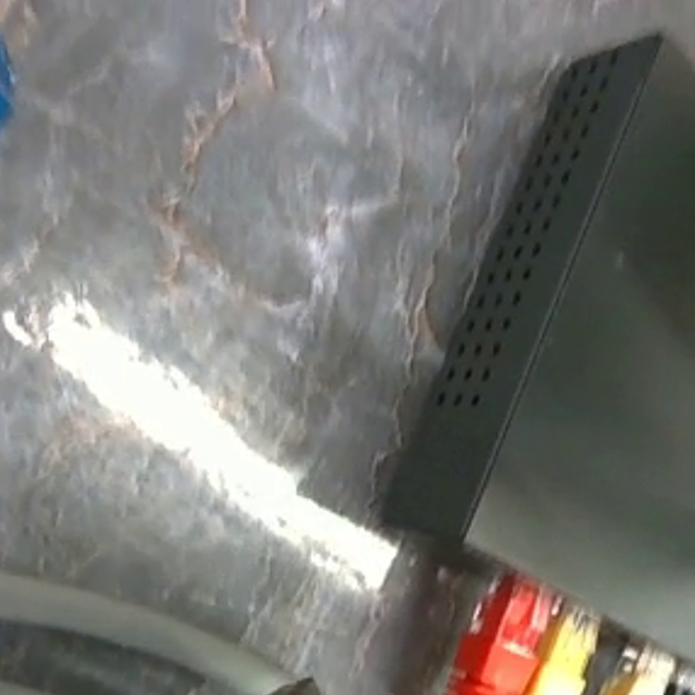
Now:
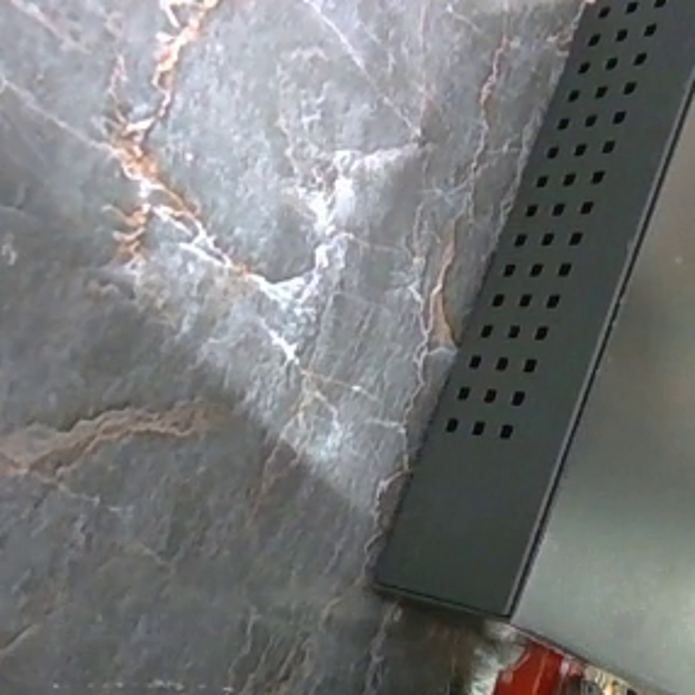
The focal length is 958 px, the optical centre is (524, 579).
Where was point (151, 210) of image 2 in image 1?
[182, 258]
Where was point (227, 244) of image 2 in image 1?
[240, 279]
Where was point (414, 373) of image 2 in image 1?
[402, 370]
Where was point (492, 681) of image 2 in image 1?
[478, 608]
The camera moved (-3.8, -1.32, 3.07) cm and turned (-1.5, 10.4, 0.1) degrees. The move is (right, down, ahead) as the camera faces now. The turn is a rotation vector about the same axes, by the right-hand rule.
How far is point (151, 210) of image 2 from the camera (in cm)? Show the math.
In image 1: (182, 258)
Lens distortion: small
With the camera's turn undone = (182, 258) rotated by (1.5, -10.4, -0.1) degrees = (-35, 201)
Disparity in x = -35 - 151 = -186 px
Pixels from centre = -35 - 524 = -559 px
Depth = (focal length * move right - pixels from centre * move ahead) / disparity = (958 * (-3.8) - (-559) * 3.07) / (-186) = (-3640.4 - (-1716.13)) / (-186) = -1924.27 / (-186) = 10.3 cm
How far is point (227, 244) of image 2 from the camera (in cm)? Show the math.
In image 1: (240, 279)
Lens distortion: small
With the camera's turn undone = (240, 279) rotated by (1.5, -10.4, -0.1) degrees = (33, 228)
Disparity in x = 33 - 227 = -194 px
Pixels from centre = 33 - 524 = -491 px
Depth = (focal length * move right - pixels from centre * move ahead) / disparity = (958 * (-3.8) - (-491) * 3.07) / (-194) = (-3640.4 - (-1507.37)) / (-194) = -2133.03 / (-194) = 11.0 cm
